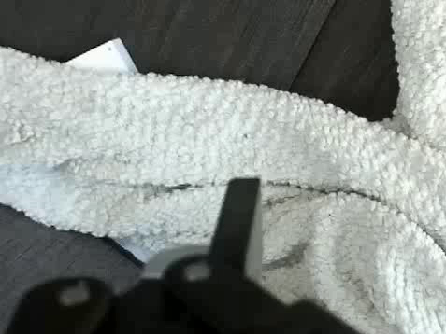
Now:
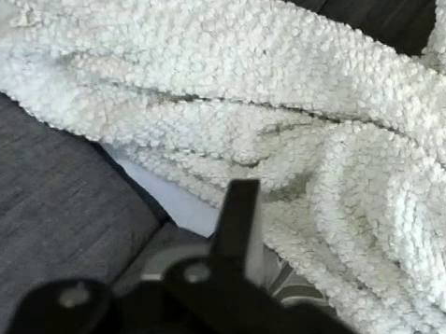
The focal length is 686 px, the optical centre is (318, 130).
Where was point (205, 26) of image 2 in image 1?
[186, 119]
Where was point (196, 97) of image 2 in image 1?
[189, 185]
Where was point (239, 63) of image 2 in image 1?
[224, 149]
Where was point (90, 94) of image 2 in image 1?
[89, 194]
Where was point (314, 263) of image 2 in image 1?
hidden
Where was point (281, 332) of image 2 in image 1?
on the gripper
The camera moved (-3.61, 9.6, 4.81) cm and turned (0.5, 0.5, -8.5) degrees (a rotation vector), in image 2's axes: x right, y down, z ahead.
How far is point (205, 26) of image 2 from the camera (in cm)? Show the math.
In image 1: (186, 119)
Lens distortion: small
Without the rotation = (186, 119) rotated by (-0.5, -0.5, 8.5) degrees = (182, 105)
Disparity in y = 105 − 26 = 79 px
Pixels from centre = 105 − 130 = -25 px
Depth = (focal length × move down − pixels from centre × move ahead) ÷ disparity = (686 × 9.6 − (-25) × 4.81) ÷ 79 = (6585.6 − (-120.25)) ÷ 79 = 6705.85 ÷ 79 = 84.9 cm
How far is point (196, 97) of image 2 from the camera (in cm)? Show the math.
In image 1: (189, 185)
Lens distortion: small
Without the rotation = (189, 185) rotated by (-0.5, -0.5, 8.5) degrees = (176, 171)
Disparity in y = 171 − 97 = 74 px
Pixels from centre = 171 − 130 = 41 px
Depth = (focal length × move down − pixels from centre × move ahead) ÷ disparity = (686 × 9.6 − 41 × 4.81) ÷ 74 = (6585.6 − 197.21) ÷ 74 = 6388.39 ÷ 74 = 86.3 cm
